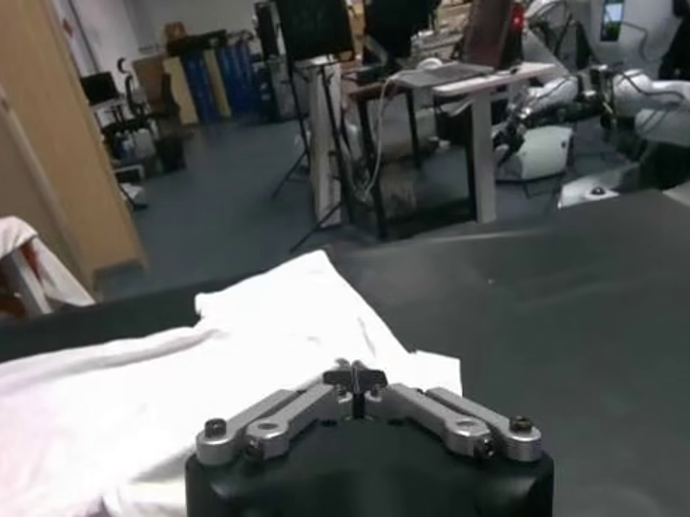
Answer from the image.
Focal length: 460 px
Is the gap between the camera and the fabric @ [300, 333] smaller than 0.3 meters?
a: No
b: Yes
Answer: a: No
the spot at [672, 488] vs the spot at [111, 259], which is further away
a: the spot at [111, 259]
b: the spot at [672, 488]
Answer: a: the spot at [111, 259]
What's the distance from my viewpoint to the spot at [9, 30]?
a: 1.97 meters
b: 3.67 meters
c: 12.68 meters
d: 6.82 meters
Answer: a: 1.97 meters
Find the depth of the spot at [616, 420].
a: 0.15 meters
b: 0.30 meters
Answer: b: 0.30 meters
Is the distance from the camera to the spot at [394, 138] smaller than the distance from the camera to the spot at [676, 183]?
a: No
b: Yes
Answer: a: No
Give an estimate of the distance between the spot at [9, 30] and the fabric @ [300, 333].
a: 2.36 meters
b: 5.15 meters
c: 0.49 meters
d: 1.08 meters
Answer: a: 2.36 meters
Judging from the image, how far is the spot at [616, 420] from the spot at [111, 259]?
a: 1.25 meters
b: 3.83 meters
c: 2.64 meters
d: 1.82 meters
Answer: c: 2.64 meters
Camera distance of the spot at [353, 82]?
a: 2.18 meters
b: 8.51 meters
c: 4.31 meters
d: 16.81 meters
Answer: a: 2.18 meters
